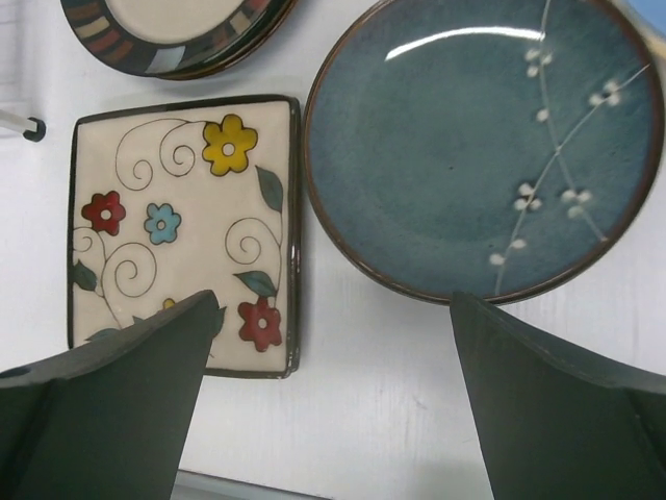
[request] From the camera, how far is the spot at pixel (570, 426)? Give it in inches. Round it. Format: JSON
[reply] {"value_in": 3}
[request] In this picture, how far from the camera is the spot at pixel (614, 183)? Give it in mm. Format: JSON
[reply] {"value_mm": 240}
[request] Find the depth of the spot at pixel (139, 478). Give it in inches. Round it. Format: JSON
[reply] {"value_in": 4}
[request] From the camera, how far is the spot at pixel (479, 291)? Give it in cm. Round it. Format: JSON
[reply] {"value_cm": 26}
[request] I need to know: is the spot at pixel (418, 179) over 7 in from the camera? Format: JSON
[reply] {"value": true}
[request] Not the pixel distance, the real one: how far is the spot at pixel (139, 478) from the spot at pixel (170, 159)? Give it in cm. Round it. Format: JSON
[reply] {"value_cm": 30}
